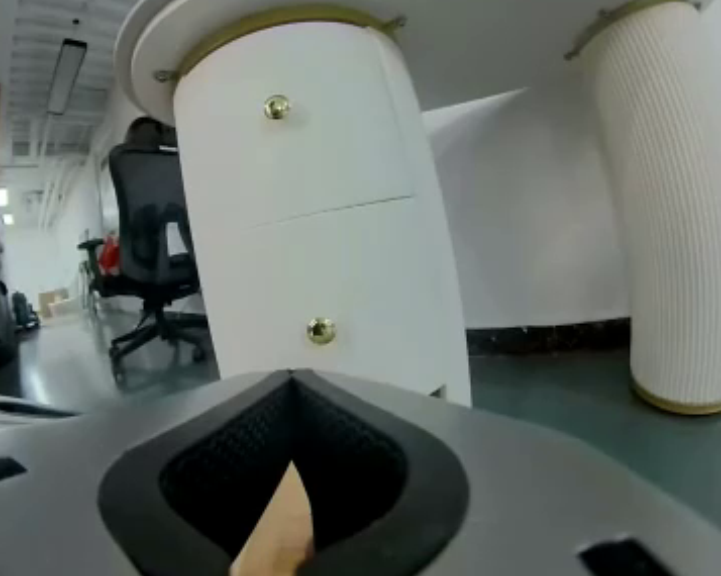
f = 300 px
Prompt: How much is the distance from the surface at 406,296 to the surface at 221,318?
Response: I get 0.209 m.

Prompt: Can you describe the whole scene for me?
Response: The view is from low down, facing a white curved cabinet with two drawer fronts beneath a white tabletop, with a ribbed white column to the right. A black office chair stands on the shiny floor to the left, in a room that stretches back under a white ceiling. Part of a grey and black device fills the bottom of the view.

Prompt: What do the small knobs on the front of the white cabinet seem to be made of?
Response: Shiny gold-coloured metal, like brass

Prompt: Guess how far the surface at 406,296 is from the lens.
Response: 0.321 m, roughly.

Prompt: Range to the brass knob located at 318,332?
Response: The brass knob located at 318,332 sits about 0.289 m away.

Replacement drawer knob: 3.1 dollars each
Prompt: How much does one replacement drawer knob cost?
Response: One replacement drawer knob costs 3.1 dollars.

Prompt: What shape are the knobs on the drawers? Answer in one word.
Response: Round

